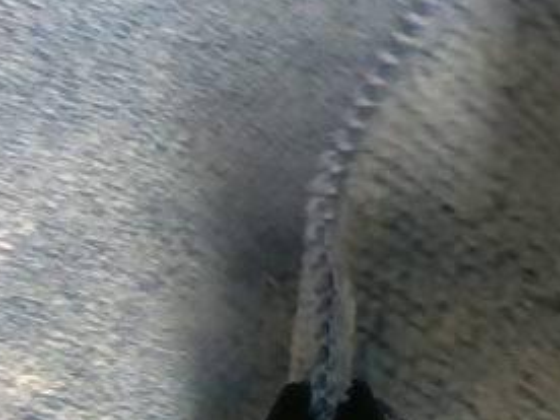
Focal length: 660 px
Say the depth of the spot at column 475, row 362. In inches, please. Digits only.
3.9
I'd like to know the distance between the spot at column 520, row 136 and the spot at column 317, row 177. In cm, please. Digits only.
2.9
